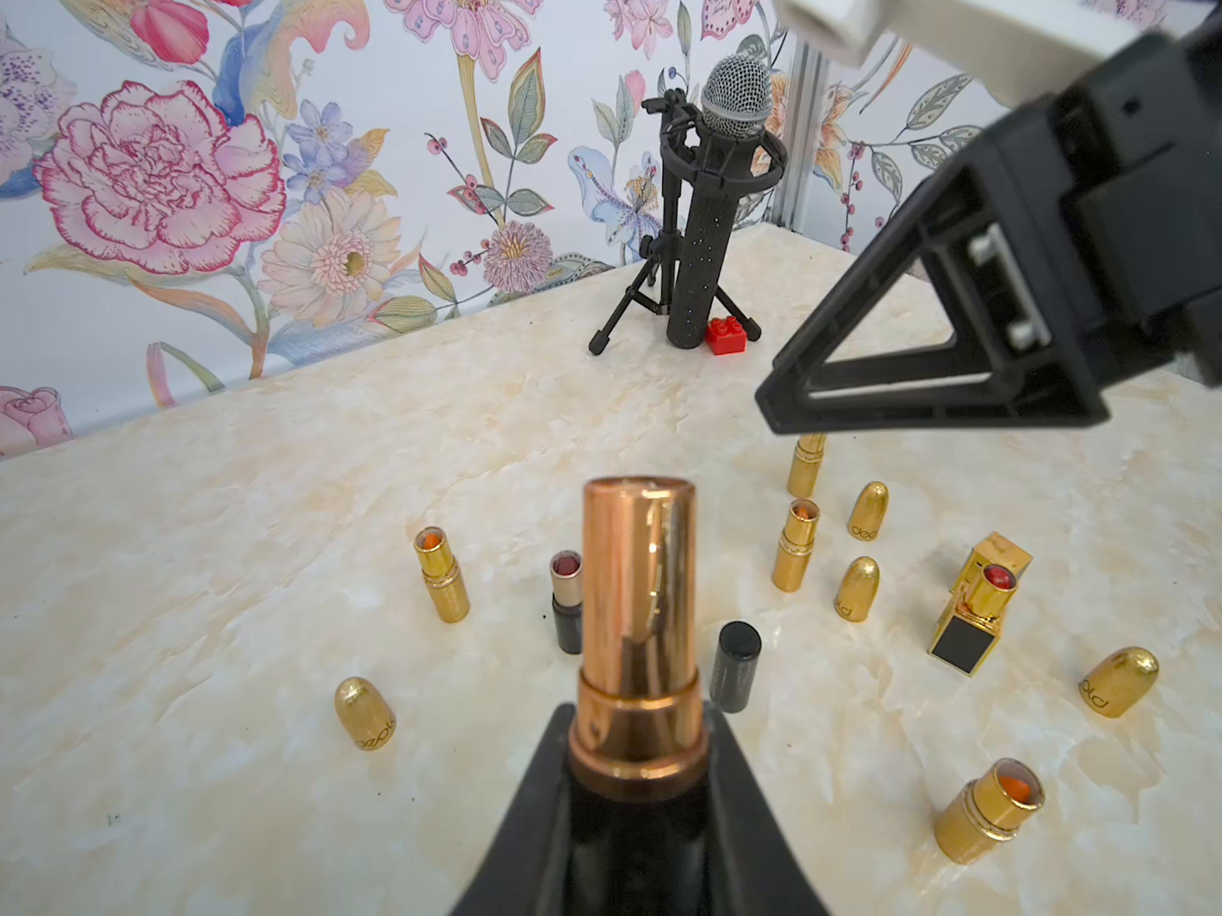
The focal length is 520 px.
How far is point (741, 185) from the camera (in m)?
0.38
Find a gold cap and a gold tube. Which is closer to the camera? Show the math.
Gold cap: pixel (1125, 674), depth ≈ 25.2 cm
Gold tube: pixel (639, 739), depth ≈ 6.9 cm
Comparison: 6.9 < 25.2
Answer: gold tube
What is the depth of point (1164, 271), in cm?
10.4
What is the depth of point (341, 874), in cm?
21.6
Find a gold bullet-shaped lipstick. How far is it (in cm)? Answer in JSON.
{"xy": [432, 545], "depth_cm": 27.5}
